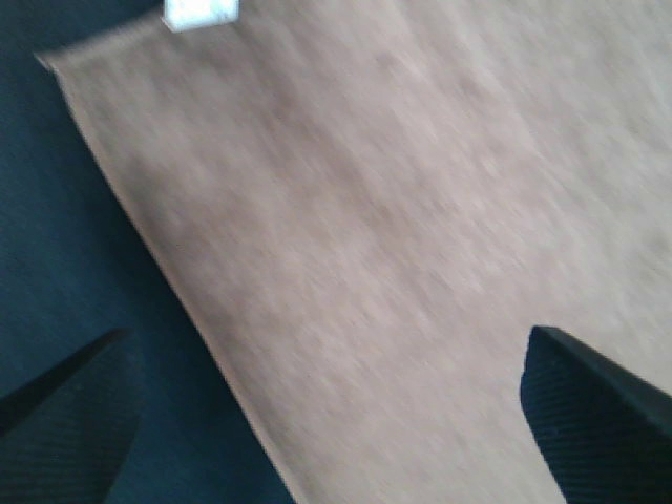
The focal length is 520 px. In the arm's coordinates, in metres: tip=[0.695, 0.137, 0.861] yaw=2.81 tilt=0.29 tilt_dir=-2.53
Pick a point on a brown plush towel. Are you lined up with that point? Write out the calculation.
Brown plush towel: at (370, 188)
Going straight down, the gripper lands at: (281, 261)
Offset right in the image ≈ 0.042 m
Offset up in the image ≈ 0.035 m
Image right, in the arm's axes = (cos(yaw), sin(yaw)) = (cos(2.81), sin(2.81)) = (-0.946, 0.326)
Image up, in the arm's axes = (-sin(yaw), cos(yaw)) = (-0.326, -0.946)
Move = offset right * image right + offset up * image up = 0.042 * (-0.946, 0.326) + 0.035 * (-0.326, -0.946) = (-0.051, -0.019) m
Target = tip + move = (0.695, 0.137) + (-0.051, -0.019) = (0.644, 0.118) m
Distance to move = sqrt((-0.051)^2 + (-0.019)^2) = 0.054 m
Lined up (within 0.02 m)? 0.054 >= 0.02, so no
